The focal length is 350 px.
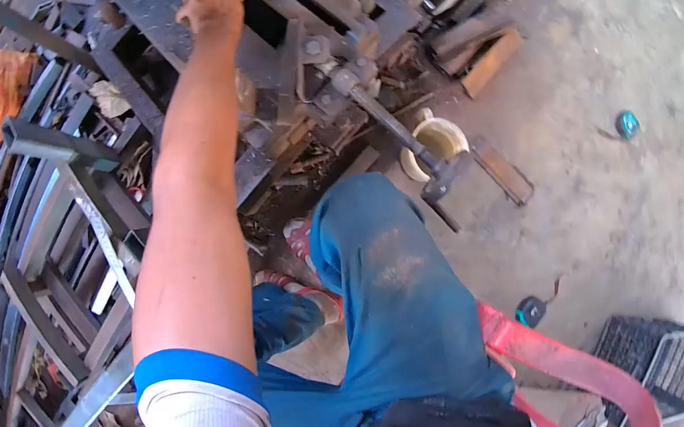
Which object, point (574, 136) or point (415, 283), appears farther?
point (574, 136)

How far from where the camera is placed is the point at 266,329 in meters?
0.68

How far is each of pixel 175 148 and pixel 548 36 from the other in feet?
3.62

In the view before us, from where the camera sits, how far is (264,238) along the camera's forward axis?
35.29 inches

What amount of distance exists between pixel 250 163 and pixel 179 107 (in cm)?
40.2

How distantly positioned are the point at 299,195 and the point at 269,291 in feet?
0.84

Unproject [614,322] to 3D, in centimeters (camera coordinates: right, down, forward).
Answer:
(88.6, 40.5, 87.7)

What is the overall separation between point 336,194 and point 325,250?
95mm

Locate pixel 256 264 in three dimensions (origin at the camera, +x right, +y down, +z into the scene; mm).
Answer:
(-226, 137, 905)

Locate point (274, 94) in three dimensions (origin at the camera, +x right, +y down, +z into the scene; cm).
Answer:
(-10.6, -17.7, 50.6)

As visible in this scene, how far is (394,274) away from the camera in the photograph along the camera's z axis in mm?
413

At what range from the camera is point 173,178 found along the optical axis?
0.803 ft

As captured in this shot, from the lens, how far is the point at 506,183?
88.7cm

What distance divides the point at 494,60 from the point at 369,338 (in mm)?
824

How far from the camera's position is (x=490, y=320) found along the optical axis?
46.3cm

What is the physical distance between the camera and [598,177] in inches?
34.55

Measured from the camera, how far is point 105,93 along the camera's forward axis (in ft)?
2.61

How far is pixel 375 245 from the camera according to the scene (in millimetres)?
409

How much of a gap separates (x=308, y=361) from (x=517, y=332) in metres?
0.67
